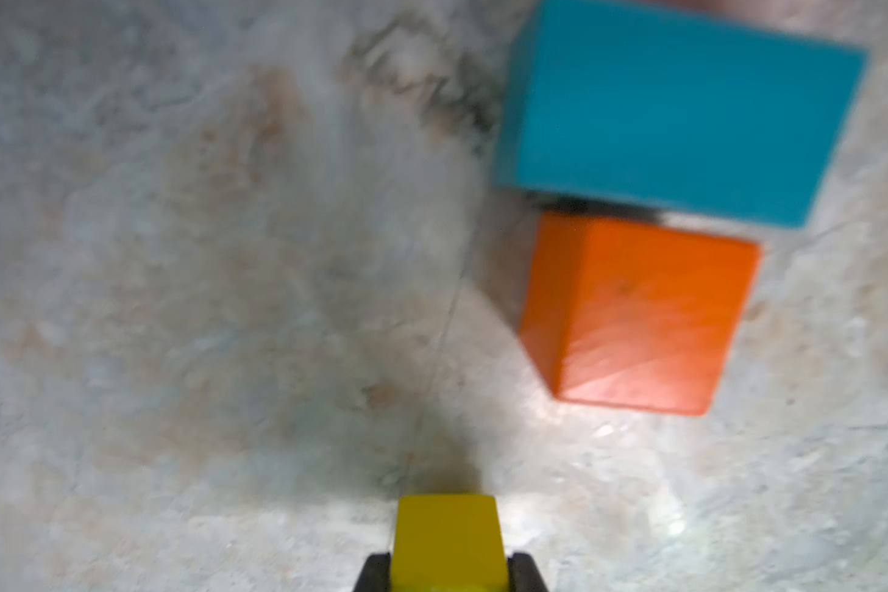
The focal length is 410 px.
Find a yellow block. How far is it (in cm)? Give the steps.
Location: (450, 575)
Edge pixels: (391, 582), (507, 582)
Size in the image = 507 - 391 = 116 px
Physical size ~ 2.3 cm
Depth = focal length * physical size / size in the image = 410 * 2.3 / 116 = 8.1 cm
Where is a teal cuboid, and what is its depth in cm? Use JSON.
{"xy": [718, 98], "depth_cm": 6.2}
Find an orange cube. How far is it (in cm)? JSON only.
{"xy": [637, 294], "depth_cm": 6.8}
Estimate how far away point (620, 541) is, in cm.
11.9
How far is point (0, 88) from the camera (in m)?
0.079
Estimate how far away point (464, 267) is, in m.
0.092
